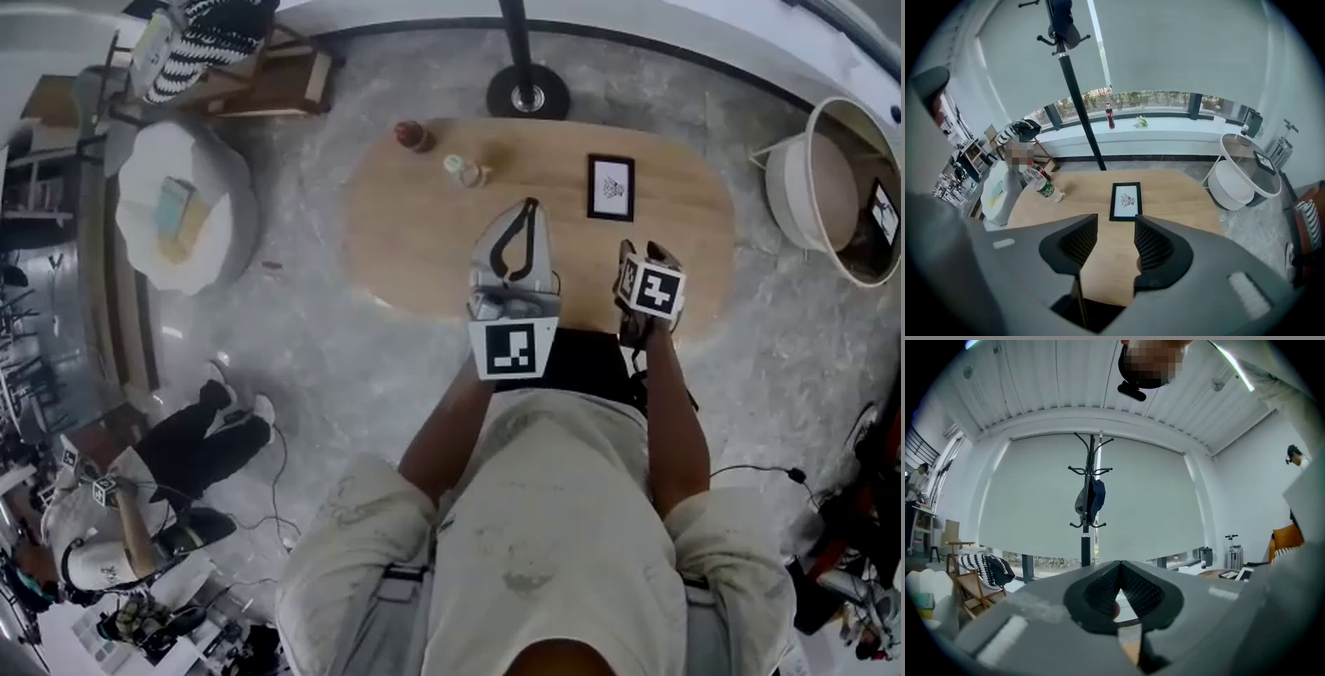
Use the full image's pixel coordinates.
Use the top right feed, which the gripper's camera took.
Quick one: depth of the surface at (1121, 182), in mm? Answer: It's about 416 mm away.
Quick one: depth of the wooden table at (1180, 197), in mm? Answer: It's about 324 mm away.
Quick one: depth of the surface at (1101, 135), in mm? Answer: It's about 915 mm away.
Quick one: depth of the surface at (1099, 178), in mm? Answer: It's about 448 mm away.
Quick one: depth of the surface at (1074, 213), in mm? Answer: It's about 356 mm away.
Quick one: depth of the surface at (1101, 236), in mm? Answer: It's about 287 mm away.
